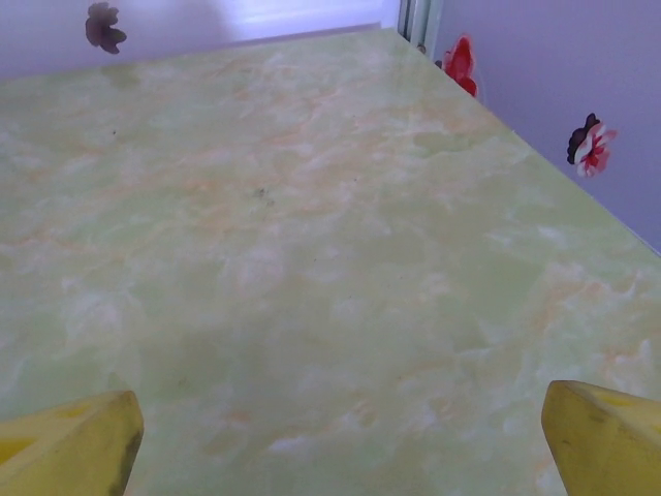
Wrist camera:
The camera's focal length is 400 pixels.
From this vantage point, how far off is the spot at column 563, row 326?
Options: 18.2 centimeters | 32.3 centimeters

18.2 centimeters

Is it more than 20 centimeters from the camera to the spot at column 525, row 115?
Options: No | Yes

Yes

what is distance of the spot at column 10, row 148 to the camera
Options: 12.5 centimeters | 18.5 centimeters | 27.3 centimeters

27.3 centimeters

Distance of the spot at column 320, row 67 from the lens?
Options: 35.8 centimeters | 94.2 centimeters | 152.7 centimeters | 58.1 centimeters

35.8 centimeters

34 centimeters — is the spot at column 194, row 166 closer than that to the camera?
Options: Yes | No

Yes

